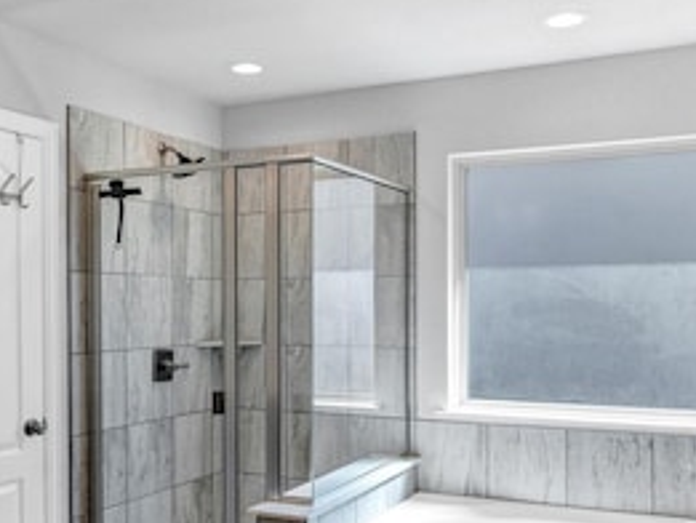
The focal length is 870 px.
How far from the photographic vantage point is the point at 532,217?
12.5 feet

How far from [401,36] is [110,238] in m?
1.35

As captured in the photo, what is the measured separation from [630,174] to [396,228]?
3.21 ft

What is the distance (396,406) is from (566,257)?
96 centimetres

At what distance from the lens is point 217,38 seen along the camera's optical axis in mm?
3307

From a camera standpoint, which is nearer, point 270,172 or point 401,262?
point 270,172

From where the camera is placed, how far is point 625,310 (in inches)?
144

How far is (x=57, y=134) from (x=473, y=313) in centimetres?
190

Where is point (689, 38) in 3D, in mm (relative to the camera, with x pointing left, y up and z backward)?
(-1265, 818, -3420)

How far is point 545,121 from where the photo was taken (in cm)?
373

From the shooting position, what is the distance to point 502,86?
150 inches

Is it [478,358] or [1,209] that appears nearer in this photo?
[1,209]

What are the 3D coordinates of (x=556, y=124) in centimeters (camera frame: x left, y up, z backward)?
(-85, 56, -372)

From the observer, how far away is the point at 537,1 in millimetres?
2979

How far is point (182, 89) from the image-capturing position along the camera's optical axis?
4039 millimetres

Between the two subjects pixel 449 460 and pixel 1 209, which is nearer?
pixel 1 209

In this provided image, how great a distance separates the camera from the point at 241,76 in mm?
3829

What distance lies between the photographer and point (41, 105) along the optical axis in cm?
320

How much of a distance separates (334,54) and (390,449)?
64.8 inches

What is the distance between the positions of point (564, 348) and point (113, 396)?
1885mm

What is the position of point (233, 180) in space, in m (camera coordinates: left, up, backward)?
(0.43, 0.30, -3.26)
